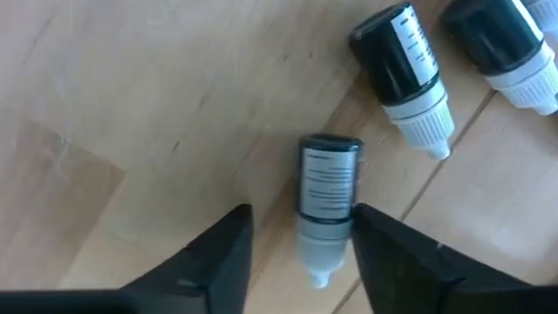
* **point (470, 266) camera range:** 0.064 m
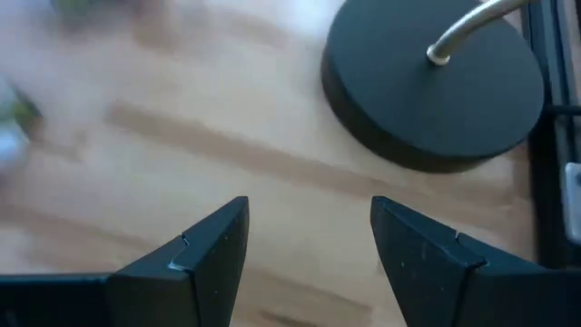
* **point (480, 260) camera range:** 0.060 m
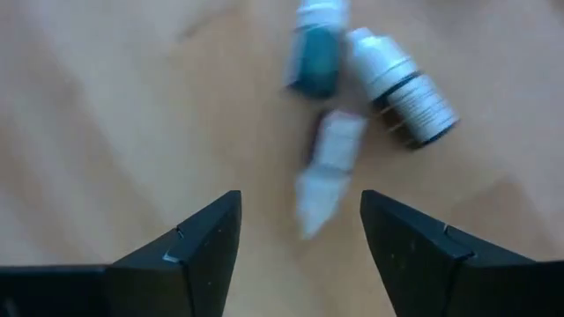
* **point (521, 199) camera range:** 0.109 m
